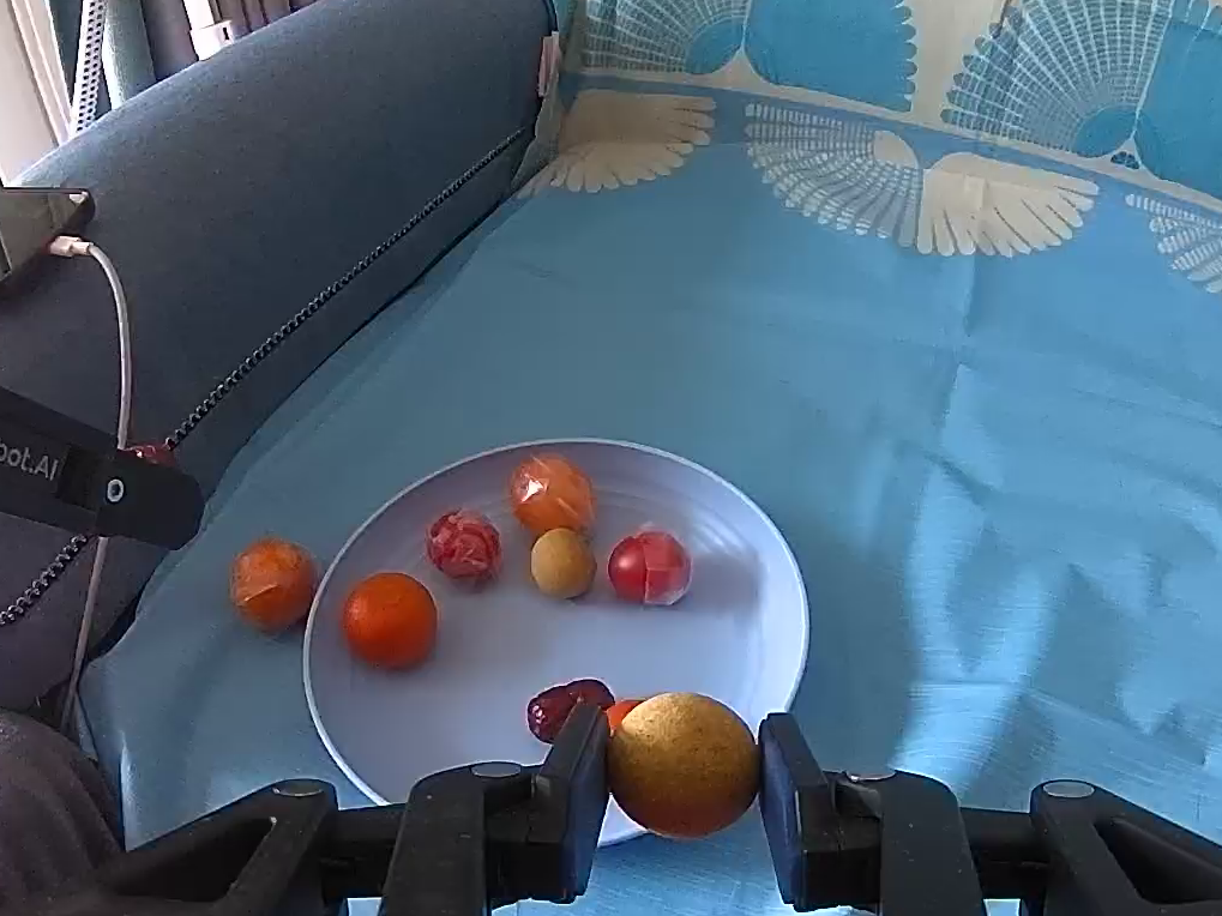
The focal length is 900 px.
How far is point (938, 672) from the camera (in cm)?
34.1
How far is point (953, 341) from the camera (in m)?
0.486
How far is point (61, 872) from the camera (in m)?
0.265
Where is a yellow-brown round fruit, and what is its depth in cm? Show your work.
Location: (685, 765)
Edges: (683, 693), (683, 838)
Apparent size = 838 - 693 = 145 px
True size ~ 2.1 cm
Distance = focal length * true size / apparent size = 900 * 2.1 / 145 = 13.0 cm
